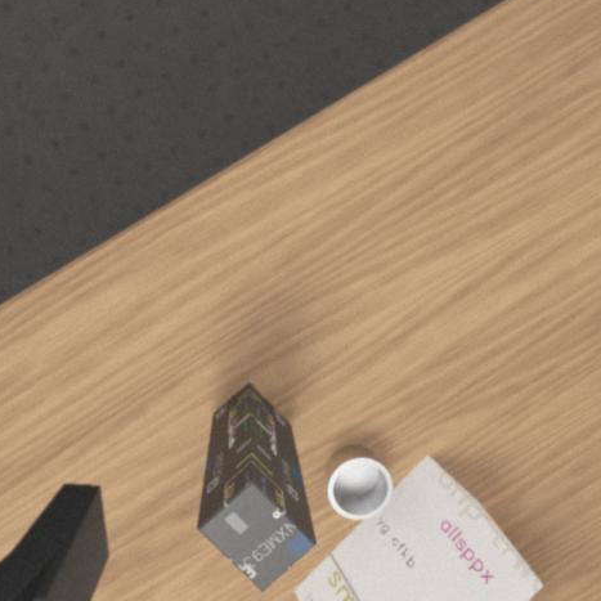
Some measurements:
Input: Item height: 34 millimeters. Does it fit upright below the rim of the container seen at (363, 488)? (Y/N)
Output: N
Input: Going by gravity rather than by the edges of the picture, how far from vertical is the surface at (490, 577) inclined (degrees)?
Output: 29
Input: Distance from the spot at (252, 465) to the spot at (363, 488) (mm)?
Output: 121
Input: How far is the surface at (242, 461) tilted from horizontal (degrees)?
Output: 90
